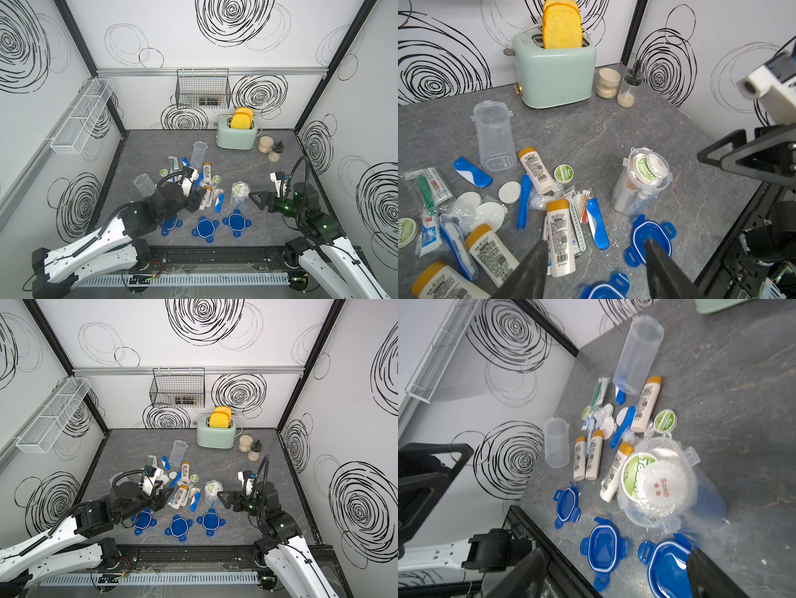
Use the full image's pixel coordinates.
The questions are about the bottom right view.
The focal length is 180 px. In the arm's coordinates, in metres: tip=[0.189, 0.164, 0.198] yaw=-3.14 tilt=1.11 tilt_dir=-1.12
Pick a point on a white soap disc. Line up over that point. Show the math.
White soap disc: pixel (666, 487)
Where the gripper would land: (720, 556)
Gap right in the image ~ 0.007 m, ignoring height (the point only appears left of the landing spot because of the viewpoint)
Gap up in the image ~ 0.048 m
Image right, in the arm's axes = (cos(yaw), sin(yaw)) = (cos(-3.14), sin(-3.14)) = (-1.000, -0.002)
Image up, in the arm's axes = (-sin(yaw), cos(yaw)) = (0.002, -1.000)
Move = gap right * image right + gap up * image up = 0.007 * (-1.000, -0.002) + 0.048 * (0.002, -1.000) = (-0.007, -0.048) m
Target = tip + move = (0.189, 0.164) + (-0.007, -0.048) = (0.182, 0.116) m
Length of the move = sqrt((-0.007)**2 + (-0.048)**2) = 0.049 m
Lined up before the move (within 0.02 m)? 0.049 >= 0.02, so no
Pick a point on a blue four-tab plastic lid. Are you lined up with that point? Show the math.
Blue four-tab plastic lid: pixel (669, 572)
Where the gripper would land: (720, 556)
Gap right in the image ~ -0.071 m
Gap up in the image ~ -0.019 m
Image right, in the arm's axes = (cos(yaw), sin(yaw)) = (cos(-3.14), sin(-3.14)) = (-1.000, -0.002)
Image up, in the arm's axes = (-sin(yaw), cos(yaw)) = (0.002, -1.000)
Move = gap right * image right + gap up * image up = -0.071 * (-1.000, -0.002) + (-0.019) * (0.002, -1.000) = (0.071, 0.019) m
Target = tip + move = (0.189, 0.164) + (0.071, 0.019) = (0.260, 0.183) m
Length of the move = sqrt(0.071**2 + 0.019**2) = 0.073 m
Lined up (within 0.02 m)? 0.073 >= 0.02, so no
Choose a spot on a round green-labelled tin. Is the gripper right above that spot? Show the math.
Round green-labelled tin: pixel (635, 473)
Where the gripper would land: (720, 556)
Gap right in the image ~ -0.024 m
Gap up in the image ~ 0.068 m
Image right, in the arm's axes = (cos(yaw), sin(yaw)) = (cos(-3.14), sin(-3.14)) = (-1.000, -0.002)
Image up, in the arm's axes = (-sin(yaw), cos(yaw)) = (0.002, -1.000)
Move = gap right * image right + gap up * image up = -0.024 * (-1.000, -0.002) + 0.068 * (0.002, -1.000) = (0.024, -0.068) m
Target = tip + move = (0.189, 0.164) + (0.024, -0.068) = (0.213, 0.096) m
Length of the move = sqrt(0.024**2 + (-0.068)**2) = 0.072 m
Lined up (within 0.02 m)? 0.072 >= 0.02, so no
